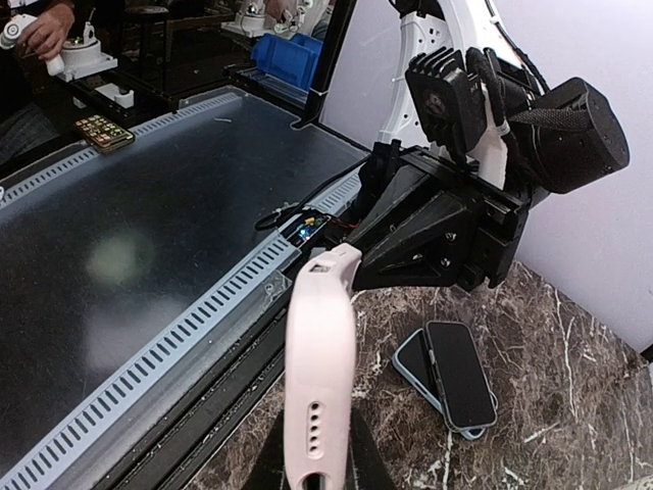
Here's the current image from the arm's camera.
the spot at <337, 233> vs the spot at <251, 421> nearer ... the spot at <251, 421>
depth of the spot at <507, 268> ... 207 millimetres
3D distance between the spot at <507, 268> and the spot at <337, 233> ... 330 millimetres
distance from camera to the spot at <383, 243> ... 192 millimetres
the spot at <596, 199> depth ... 517 millimetres
the spot at <432, 79> depth ... 149 millimetres
